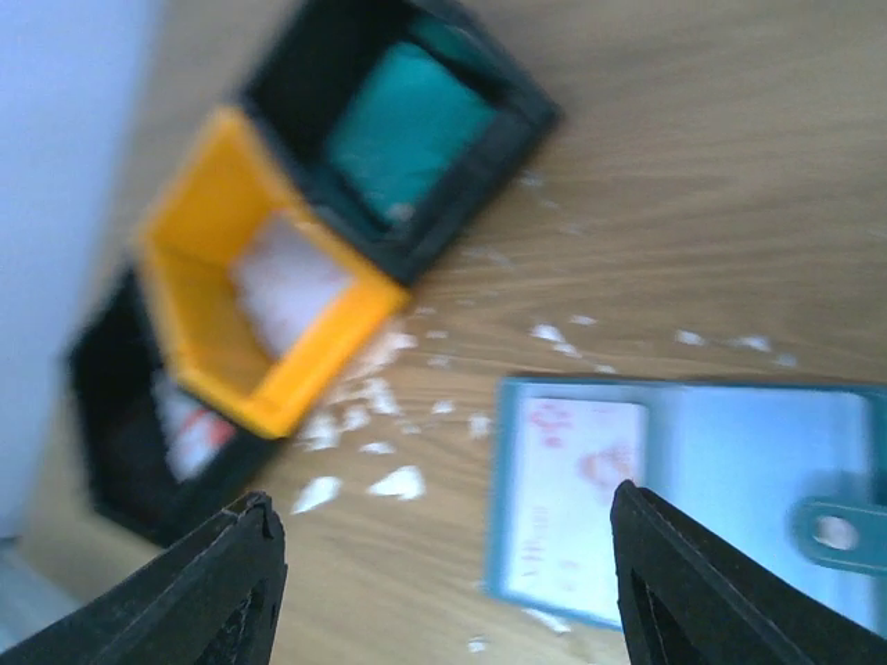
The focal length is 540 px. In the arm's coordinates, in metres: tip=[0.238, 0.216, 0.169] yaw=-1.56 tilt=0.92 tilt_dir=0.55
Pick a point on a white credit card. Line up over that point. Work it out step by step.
White credit card: pixel (577, 449)
Going straight down, the gripper lands at: (668, 506)
Offset right in the picture ≈ -0.033 m
Offset up in the picture ≈ 0.024 m
Picture right, in the arm's axes = (cos(yaw), sin(yaw)) = (cos(-1.56), sin(-1.56)) = (0.011, -1.000)
Picture up, in the arm's axes = (-sin(yaw), cos(yaw)) = (1.000, 0.011)
Move = offset right * picture right + offset up * picture up = -0.033 * (0.011, -1.000) + 0.024 * (1.000, 0.011) = (0.024, 0.033) m
New position = tip + move = (0.238, 0.216) + (0.024, 0.033) = (0.262, 0.249) m
Distance to move = sqrt(0.024^2 + 0.033^2) = 0.041 m
Already lined up (within 0.02 m)? 0.041 >= 0.02, so no
